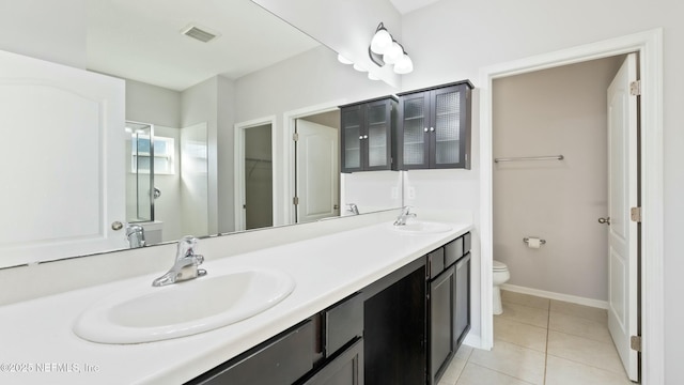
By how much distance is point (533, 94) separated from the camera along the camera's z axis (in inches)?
115

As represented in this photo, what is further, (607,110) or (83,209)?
(607,110)

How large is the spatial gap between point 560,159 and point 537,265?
1081 millimetres

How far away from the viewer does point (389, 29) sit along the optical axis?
236cm

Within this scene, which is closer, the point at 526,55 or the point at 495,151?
the point at 526,55

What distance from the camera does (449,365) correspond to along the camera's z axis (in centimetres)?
186

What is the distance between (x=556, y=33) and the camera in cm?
187

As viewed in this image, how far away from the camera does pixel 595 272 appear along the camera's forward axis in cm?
268

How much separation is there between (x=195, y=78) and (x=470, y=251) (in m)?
2.04

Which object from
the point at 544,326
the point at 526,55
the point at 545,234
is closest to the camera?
the point at 526,55

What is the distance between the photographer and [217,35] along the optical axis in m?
1.18

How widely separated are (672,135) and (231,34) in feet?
7.57

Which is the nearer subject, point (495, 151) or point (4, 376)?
point (4, 376)

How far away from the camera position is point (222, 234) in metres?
1.18

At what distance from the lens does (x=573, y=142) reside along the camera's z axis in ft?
9.02

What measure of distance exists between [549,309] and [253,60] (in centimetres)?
315

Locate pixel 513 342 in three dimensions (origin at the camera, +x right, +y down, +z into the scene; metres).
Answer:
(1.26, 1.11, 2.13)

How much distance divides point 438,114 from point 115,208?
1989mm

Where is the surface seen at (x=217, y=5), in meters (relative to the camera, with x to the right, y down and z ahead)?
(-0.50, -0.75, 1.16)

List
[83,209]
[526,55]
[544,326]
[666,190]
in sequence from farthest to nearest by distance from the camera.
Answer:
[544,326], [526,55], [666,190], [83,209]

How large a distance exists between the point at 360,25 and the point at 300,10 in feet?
2.18

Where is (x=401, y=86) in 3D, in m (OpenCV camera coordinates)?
(0.51, -0.92, 2.50)

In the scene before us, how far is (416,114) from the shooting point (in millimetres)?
2254
